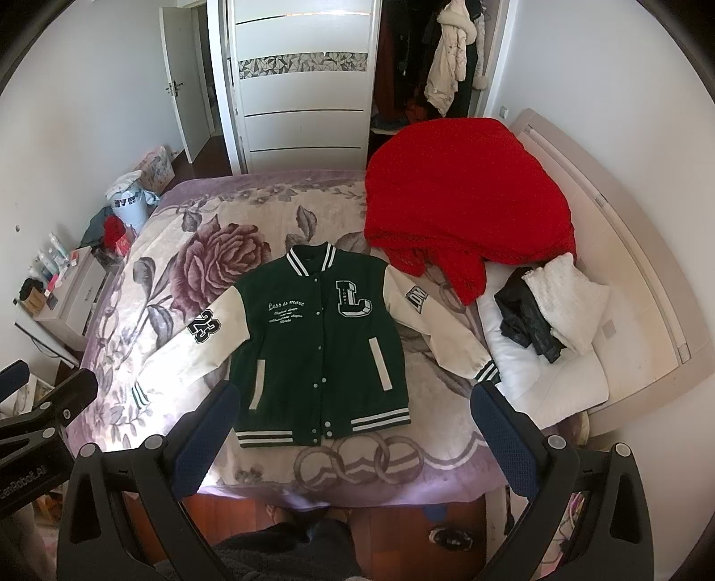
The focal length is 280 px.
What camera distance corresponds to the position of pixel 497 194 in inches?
28.35

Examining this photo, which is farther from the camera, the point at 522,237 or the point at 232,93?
the point at 232,93

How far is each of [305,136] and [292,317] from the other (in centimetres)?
126.5

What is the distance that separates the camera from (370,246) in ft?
2.94

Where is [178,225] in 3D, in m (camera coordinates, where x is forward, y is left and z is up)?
(0.939, 0.718, 0.322)

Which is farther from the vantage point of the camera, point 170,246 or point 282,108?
point 282,108

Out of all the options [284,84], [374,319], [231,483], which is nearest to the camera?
[231,483]

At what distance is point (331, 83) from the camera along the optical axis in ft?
3.74

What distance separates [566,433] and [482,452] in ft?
0.82

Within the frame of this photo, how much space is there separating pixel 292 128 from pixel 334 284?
1.19 m

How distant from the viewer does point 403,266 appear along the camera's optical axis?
2.752 ft

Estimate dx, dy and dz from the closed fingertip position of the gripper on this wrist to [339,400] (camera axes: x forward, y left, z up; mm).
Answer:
(478, 34, -183)

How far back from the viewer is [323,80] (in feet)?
3.69

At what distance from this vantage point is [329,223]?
0.95 m

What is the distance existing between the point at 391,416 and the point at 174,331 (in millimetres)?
645

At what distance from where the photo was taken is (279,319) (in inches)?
27.98

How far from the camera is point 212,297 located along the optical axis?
761 millimetres

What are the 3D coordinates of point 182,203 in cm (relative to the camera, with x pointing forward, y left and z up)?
(104.3, 79.4, 46.6)

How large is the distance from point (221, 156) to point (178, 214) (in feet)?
5.13

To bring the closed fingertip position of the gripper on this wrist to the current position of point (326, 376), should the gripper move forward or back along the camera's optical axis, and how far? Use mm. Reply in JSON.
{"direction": "forward", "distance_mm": 506}

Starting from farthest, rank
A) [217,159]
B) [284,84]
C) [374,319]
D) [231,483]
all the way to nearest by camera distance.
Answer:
[217,159] → [284,84] → [374,319] → [231,483]

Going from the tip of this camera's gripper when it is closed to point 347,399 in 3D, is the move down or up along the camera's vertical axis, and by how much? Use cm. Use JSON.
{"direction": "down", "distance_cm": 18.1}

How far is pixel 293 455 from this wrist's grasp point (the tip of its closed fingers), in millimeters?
527

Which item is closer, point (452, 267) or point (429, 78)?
point (452, 267)

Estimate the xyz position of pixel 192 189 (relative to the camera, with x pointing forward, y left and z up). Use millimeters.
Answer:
(1108, 788, 559)

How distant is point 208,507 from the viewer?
0.69 m

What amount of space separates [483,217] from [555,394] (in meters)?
0.53
